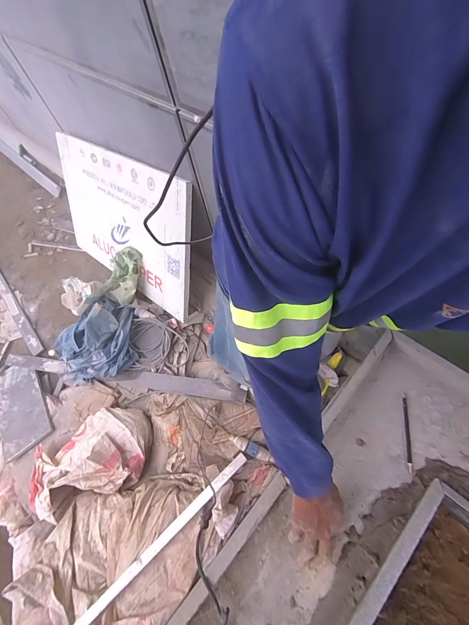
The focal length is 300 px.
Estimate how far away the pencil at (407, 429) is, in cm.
59.7
